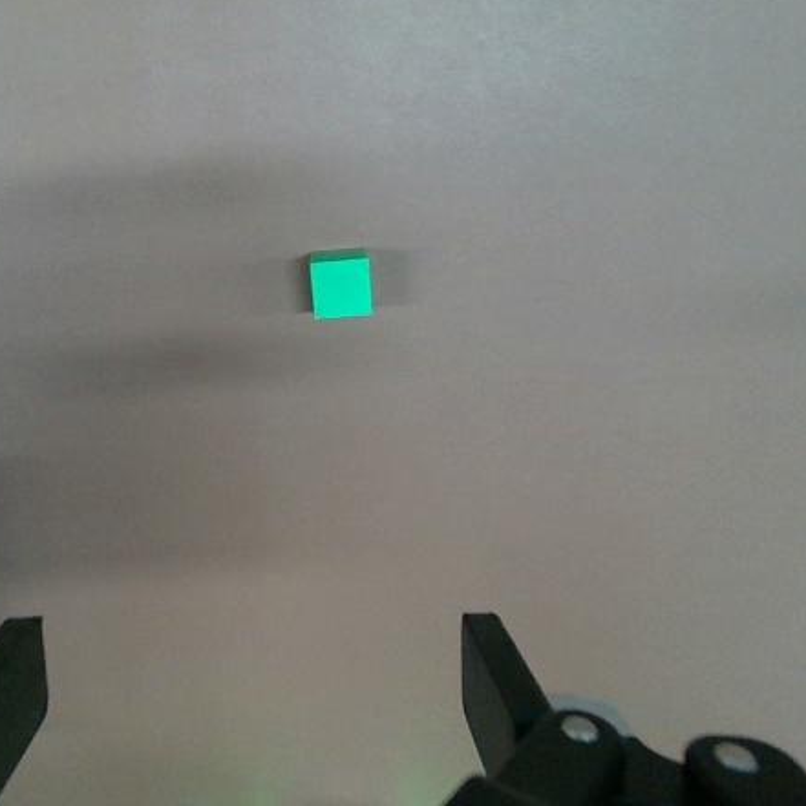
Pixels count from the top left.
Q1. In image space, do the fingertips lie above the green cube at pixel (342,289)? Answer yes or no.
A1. No.

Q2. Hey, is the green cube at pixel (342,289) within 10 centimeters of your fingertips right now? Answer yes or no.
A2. No.

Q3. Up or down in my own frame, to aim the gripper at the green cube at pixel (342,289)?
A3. Up.

